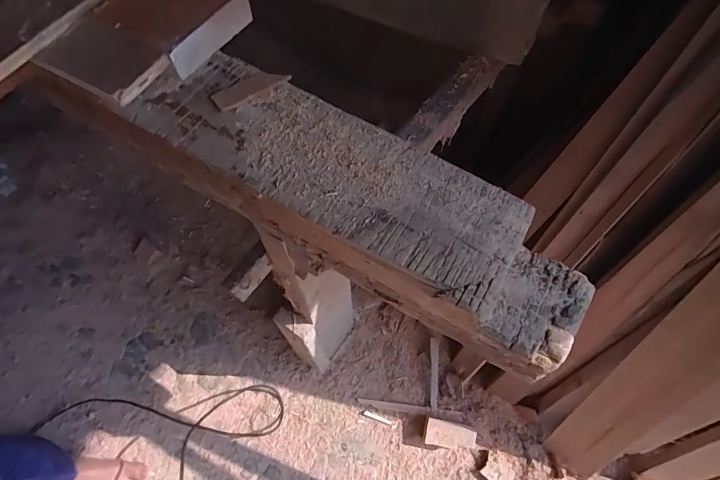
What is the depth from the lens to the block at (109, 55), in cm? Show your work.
Opposite edges: (32, 60), (170, 62)
Actual size across the line of sight ≈ 12.2 cm
Size in the image = √((170 - 32)² + (62 - 60)²) = 138 px
Focal length ≈ 400 px
Distance from the camera = focal length × actual size / size in the image = 400 × 12.2 / 138 = 35.4 cm
